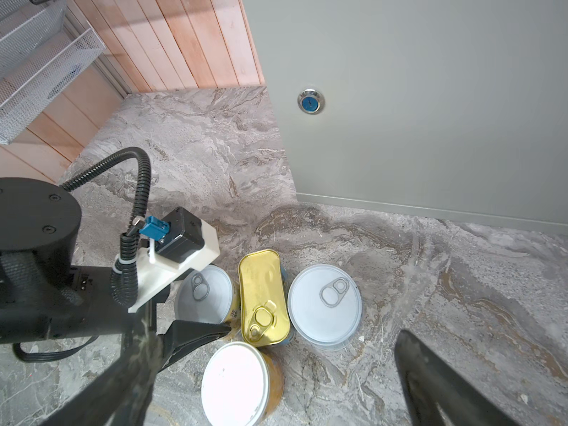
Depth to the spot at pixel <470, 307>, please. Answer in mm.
271
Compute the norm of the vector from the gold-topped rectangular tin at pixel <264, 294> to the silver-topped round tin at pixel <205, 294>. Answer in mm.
71
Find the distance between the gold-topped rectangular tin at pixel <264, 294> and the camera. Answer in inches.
11.0
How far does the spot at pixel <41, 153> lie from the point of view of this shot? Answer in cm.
59.8
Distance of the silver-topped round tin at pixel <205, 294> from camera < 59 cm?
yes
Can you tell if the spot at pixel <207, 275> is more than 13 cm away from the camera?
yes
